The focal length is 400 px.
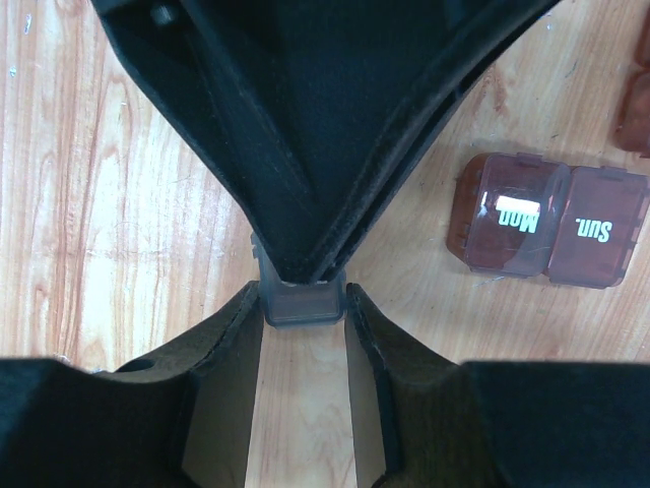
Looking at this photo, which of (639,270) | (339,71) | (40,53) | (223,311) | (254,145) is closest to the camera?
(339,71)

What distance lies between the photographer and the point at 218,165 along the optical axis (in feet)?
0.301

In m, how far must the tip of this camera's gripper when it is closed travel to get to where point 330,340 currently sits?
0.025

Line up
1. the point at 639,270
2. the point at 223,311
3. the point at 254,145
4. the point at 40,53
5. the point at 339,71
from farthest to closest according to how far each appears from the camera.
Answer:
1. the point at 639,270
2. the point at 40,53
3. the point at 223,311
4. the point at 254,145
5. the point at 339,71

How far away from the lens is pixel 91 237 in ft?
0.481

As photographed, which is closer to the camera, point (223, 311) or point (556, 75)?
point (223, 311)

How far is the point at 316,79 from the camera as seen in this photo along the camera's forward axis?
0.224 feet

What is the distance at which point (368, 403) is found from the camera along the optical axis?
0.078 meters

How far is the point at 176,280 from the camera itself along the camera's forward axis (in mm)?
151

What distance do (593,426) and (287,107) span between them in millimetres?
65

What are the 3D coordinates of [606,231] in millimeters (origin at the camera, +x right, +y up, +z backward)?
(94, 3, -129)

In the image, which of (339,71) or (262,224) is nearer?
(339,71)

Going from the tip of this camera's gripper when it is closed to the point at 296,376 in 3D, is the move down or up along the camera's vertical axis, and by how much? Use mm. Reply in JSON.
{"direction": "down", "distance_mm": 36}

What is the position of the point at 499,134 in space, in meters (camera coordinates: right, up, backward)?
(0.065, 0.039, -0.144)

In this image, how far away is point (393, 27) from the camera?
0.056m

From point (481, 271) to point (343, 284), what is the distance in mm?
47

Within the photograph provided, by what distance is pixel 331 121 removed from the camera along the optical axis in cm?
7.2

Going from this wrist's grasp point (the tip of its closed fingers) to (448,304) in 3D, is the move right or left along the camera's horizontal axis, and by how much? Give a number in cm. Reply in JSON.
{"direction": "right", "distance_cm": 5.7}

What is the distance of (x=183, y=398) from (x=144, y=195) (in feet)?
0.334

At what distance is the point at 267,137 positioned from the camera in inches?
3.21

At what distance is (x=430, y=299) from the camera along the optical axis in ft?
0.516

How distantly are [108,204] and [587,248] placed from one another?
168mm

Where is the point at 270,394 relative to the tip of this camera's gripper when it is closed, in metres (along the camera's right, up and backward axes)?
(-0.015, -0.044, -0.015)

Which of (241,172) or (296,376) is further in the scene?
(296,376)

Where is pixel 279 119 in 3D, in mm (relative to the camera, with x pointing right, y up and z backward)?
(-8, 23, -75)

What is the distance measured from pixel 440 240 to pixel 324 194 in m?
0.082
